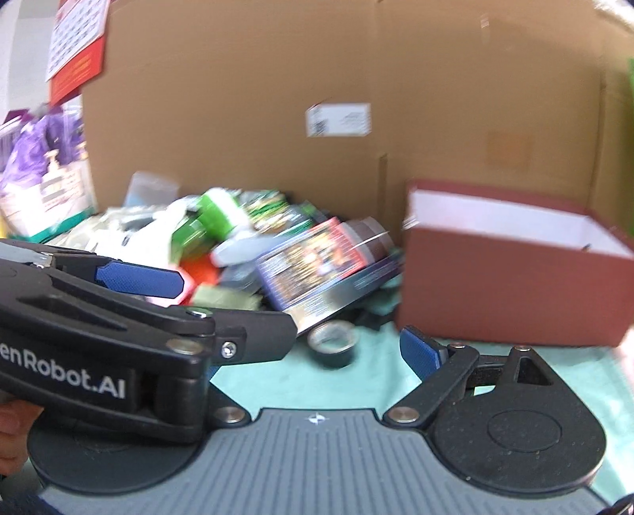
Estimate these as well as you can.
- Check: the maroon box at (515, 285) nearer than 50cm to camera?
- yes
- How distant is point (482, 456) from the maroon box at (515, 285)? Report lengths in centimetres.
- approx. 20.6cm
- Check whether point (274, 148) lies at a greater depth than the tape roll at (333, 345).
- yes
